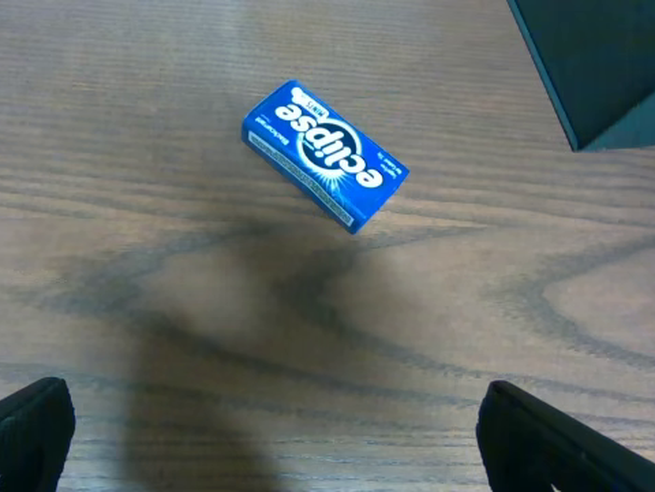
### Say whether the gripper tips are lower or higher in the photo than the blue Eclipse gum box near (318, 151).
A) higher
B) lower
B

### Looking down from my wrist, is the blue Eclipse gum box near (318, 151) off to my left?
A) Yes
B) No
B

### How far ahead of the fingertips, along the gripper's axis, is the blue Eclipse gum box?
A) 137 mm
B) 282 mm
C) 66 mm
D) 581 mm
A

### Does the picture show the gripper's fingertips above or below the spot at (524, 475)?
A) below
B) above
B

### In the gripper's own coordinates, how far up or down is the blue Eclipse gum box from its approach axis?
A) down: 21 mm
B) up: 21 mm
B

